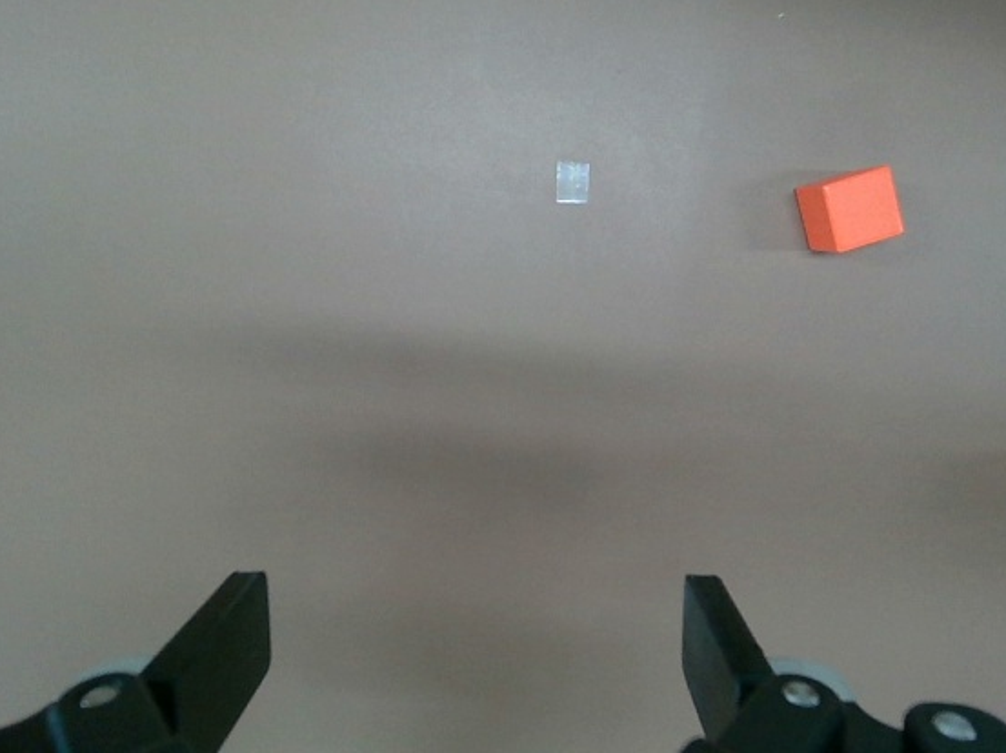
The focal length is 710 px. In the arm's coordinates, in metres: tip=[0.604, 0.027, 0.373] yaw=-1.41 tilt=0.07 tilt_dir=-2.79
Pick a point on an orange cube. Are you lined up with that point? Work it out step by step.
Orange cube: pixel (850, 211)
Going straight down, the gripper lands at: (501, 326)
Gap right in the picture ≈ 0.244 m
Gap up in the picture ≈ 0.081 m
Picture right, in the arm's axes = (cos(yaw), sin(yaw)) = (cos(-1.41), sin(-1.41)) = (0.160, -0.987)
Picture up, in the arm's axes = (-sin(yaw), cos(yaw)) = (0.987, 0.160)
Move = gap right × picture right + gap up × picture up = 0.244 × (0.160, -0.987) + 0.081 × (0.987, 0.160) = (0.119, -0.228) m
Goal = tip + move = (0.604, 0.027) + (0.119, -0.228) = (0.723, -0.201) m
Length of the move = √(0.119² + (-0.228)²) = 0.257 m
Lined up (within 0.02 m)? 0.257 ≥ 0.02, so no
